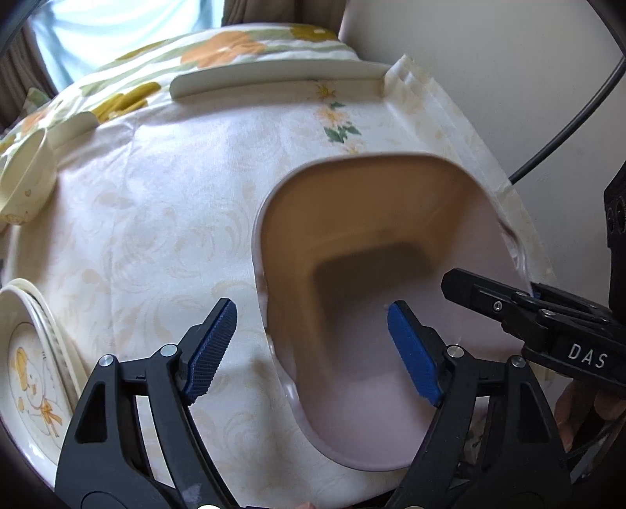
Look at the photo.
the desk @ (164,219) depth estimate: 150 millimetres
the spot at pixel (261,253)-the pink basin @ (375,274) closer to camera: the spot at pixel (261,253)
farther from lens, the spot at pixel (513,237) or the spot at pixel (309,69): the spot at pixel (309,69)
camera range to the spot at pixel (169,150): 174 millimetres
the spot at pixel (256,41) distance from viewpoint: 609 millimetres
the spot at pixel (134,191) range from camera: 154 millimetres
